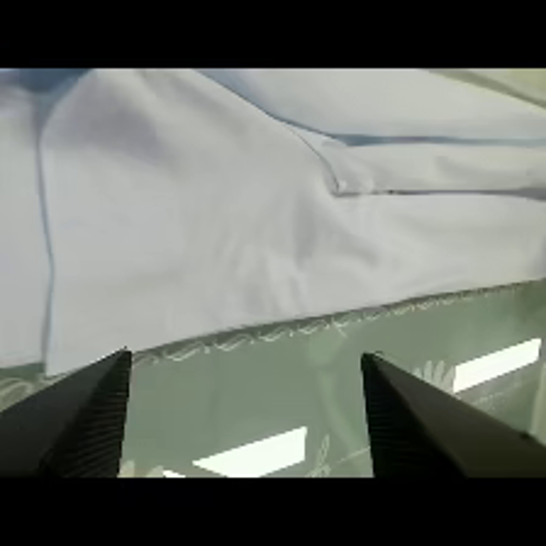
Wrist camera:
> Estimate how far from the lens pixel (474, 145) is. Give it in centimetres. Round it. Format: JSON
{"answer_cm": 48}
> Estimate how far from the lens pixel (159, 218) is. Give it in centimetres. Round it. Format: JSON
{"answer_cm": 31}
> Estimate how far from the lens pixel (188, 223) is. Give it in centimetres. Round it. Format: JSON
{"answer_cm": 32}
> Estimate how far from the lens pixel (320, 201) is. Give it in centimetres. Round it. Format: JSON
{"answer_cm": 38}
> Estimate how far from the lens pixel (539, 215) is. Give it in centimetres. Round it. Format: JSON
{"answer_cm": 57}
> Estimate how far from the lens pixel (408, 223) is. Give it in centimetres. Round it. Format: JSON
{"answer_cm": 44}
